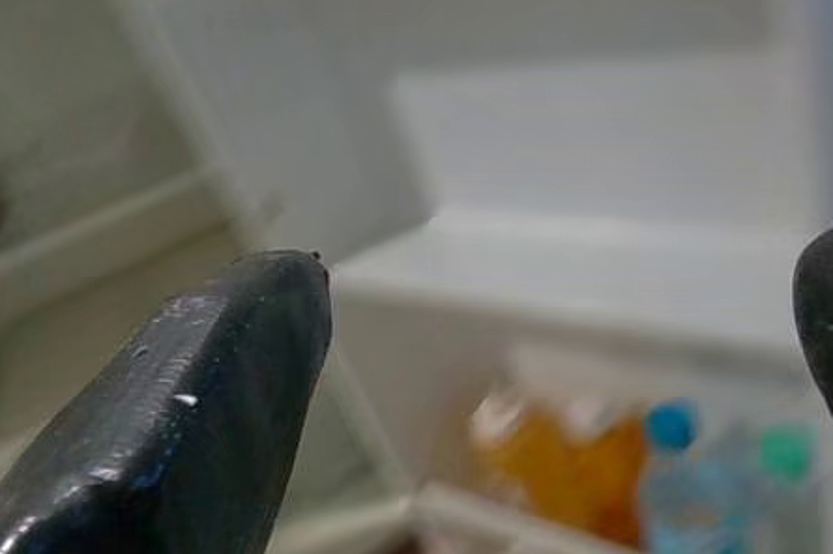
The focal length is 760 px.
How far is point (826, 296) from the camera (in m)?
0.095
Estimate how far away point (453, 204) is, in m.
0.510
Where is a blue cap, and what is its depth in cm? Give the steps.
Pixel: (671, 425)
Edges: (646, 426), (697, 426)
Size in pixels = 697 − 646 = 51 px
True size ≈ 3.2 cm
Depth = focal length × true size ÷ size in pixels = 760 × 3.2 ÷ 51 = 47.7 cm
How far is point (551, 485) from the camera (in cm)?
57.3
